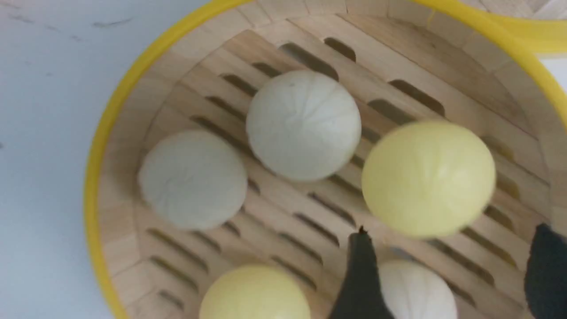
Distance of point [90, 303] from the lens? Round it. 28 centimeters
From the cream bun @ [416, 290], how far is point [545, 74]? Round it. 10 centimeters
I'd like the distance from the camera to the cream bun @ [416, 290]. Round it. 18 centimeters
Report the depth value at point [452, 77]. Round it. 18 centimeters
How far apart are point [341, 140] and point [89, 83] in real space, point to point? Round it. 18 centimeters
